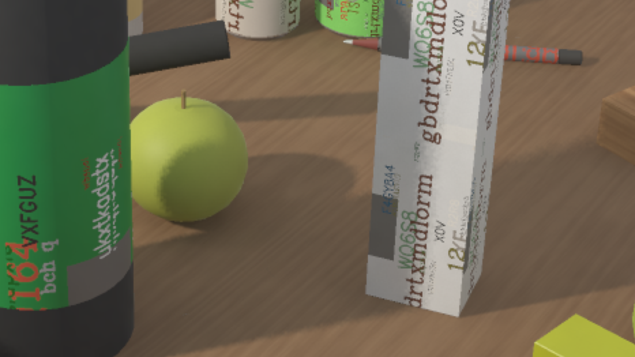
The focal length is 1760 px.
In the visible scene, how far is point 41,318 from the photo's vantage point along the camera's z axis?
78.8 centimetres

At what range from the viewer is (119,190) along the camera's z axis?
0.783 metres

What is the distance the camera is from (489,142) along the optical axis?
2.755ft

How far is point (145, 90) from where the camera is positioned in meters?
1.043

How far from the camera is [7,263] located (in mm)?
773

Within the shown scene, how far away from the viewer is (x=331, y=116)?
3.363 feet

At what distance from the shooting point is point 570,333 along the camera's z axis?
783 millimetres

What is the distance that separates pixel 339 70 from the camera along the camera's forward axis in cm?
107.4
